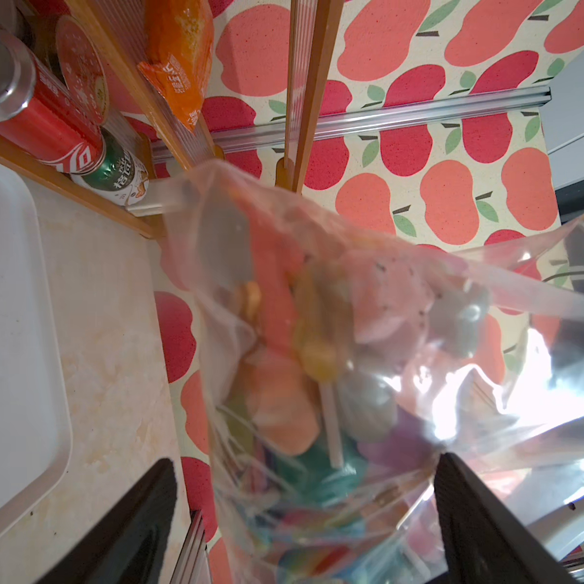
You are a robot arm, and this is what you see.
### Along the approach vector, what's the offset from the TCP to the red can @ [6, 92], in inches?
The red can @ [6, 92]: 7.8 inches.

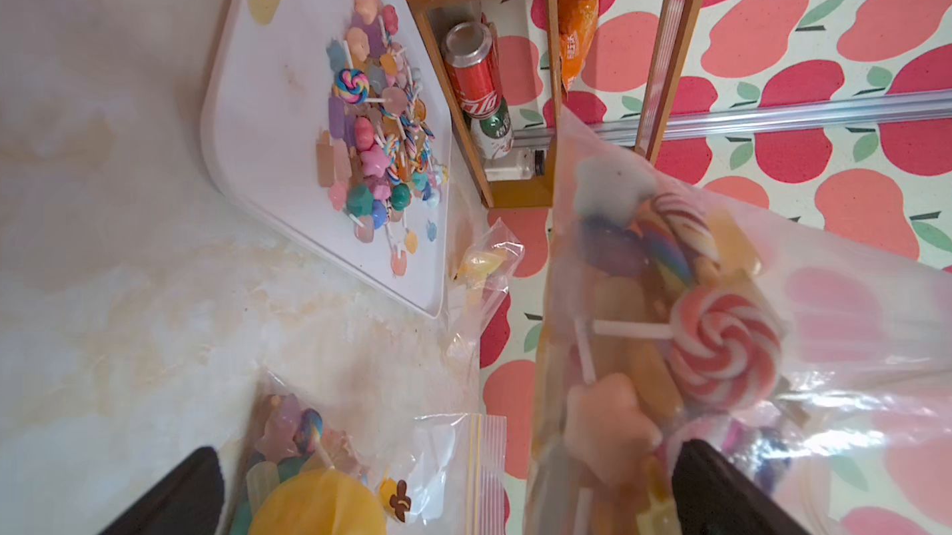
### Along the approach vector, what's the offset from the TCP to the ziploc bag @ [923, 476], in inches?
The ziploc bag @ [923, 476]: 0.3 inches.

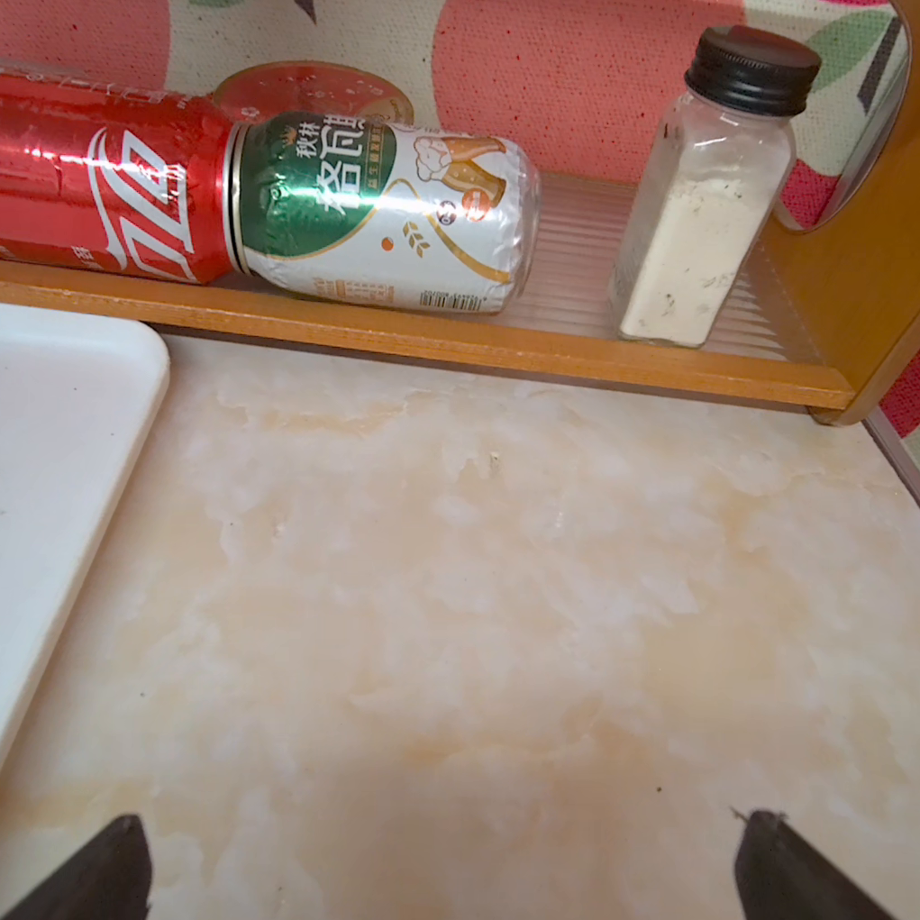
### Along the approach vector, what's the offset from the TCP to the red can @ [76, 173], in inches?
The red can @ [76, 173]: 7.5 inches.

